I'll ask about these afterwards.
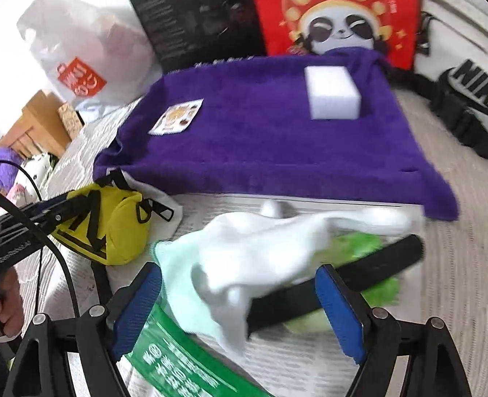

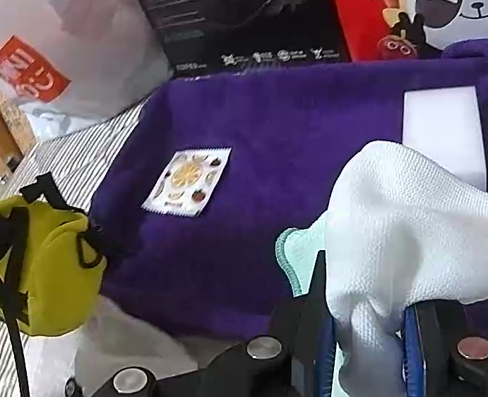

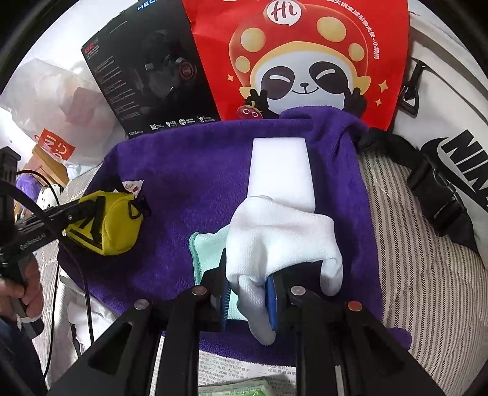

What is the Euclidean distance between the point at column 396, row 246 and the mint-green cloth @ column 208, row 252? It comes to 16.4 centimeters.
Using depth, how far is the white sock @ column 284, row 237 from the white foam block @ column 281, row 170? My estimate is 7.2 centimeters.
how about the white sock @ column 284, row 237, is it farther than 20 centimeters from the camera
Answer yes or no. no
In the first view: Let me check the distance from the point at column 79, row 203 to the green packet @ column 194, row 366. That's roughly 17.3 centimeters.
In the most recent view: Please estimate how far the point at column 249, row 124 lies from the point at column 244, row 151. Looks like 3.0 centimeters.
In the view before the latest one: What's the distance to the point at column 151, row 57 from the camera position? The point at column 151, row 57 sits about 46.7 centimeters away.
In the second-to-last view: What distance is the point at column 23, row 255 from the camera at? The point at column 23, row 255 sits about 22.7 centimeters away.
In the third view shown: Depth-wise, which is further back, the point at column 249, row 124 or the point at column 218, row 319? The point at column 249, row 124, it's more distant.
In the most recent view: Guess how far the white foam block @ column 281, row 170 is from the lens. 14.5 centimeters or so.
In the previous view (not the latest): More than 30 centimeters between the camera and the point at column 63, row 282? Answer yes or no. no
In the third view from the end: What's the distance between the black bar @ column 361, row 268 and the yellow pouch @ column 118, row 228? It comes to 17.6 centimeters.
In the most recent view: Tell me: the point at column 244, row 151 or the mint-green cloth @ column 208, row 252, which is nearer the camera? The mint-green cloth @ column 208, row 252 is nearer the lens.
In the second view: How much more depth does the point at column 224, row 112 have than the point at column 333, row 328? Just about 28.3 centimeters.
